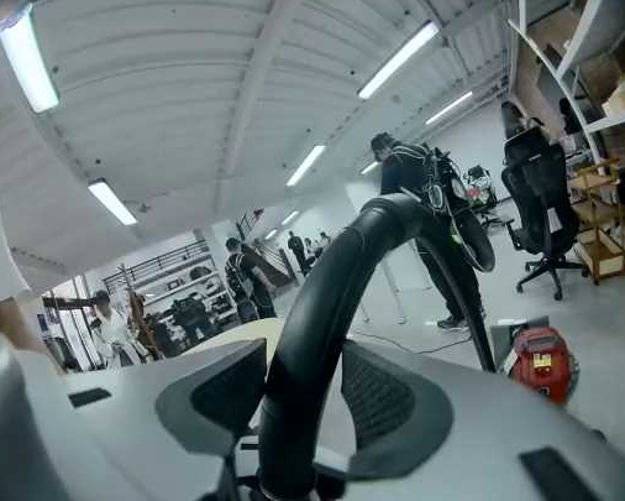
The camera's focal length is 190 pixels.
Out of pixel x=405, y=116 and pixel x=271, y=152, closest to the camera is pixel x=271, y=152.
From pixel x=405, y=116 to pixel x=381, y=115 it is 0.93 m.
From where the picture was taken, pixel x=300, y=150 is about 3.31 m away.
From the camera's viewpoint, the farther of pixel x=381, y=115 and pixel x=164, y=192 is pixel x=381, y=115.
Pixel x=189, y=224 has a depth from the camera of 3.67 m.
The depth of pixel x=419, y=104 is 3.12 m.
